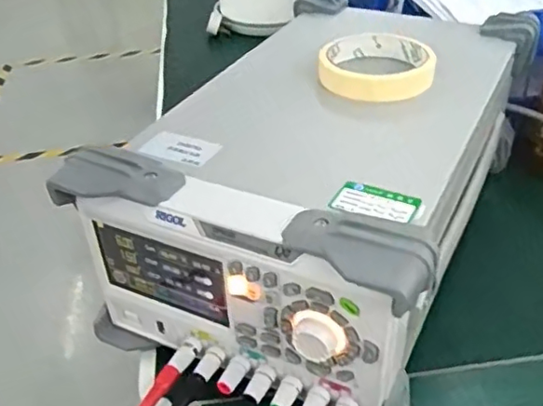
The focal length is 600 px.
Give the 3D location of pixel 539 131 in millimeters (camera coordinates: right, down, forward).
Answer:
(278, -74, 619)

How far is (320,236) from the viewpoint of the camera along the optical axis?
0.317m

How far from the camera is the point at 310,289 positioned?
32.4 cm

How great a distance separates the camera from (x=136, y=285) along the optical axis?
0.424m

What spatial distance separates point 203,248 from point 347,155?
196 mm

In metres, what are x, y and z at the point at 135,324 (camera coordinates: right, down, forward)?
(-0.104, 0.093, 0.454)

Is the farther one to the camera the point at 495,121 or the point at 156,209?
the point at 495,121

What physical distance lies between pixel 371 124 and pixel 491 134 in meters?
0.111

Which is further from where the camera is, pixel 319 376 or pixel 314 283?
pixel 319 376

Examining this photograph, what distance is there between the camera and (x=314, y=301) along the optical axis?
327 mm

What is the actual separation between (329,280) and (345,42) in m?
0.273

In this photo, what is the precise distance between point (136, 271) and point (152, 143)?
92mm

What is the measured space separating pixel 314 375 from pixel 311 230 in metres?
0.107

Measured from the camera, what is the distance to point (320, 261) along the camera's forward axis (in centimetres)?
31.3

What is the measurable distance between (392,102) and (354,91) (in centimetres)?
3.3

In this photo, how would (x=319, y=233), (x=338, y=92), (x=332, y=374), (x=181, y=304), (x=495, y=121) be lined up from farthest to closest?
(x=495, y=121)
(x=338, y=92)
(x=181, y=304)
(x=332, y=374)
(x=319, y=233)

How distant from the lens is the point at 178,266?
0.385 meters

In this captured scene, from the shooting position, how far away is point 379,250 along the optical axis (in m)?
0.297

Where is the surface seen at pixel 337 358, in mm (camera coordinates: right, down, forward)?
(39, 92, 345)

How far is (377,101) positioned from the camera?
1.592ft

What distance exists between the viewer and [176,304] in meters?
0.408

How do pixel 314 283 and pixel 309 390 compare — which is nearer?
pixel 314 283

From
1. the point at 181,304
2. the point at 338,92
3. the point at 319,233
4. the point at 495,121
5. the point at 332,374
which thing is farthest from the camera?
the point at 495,121
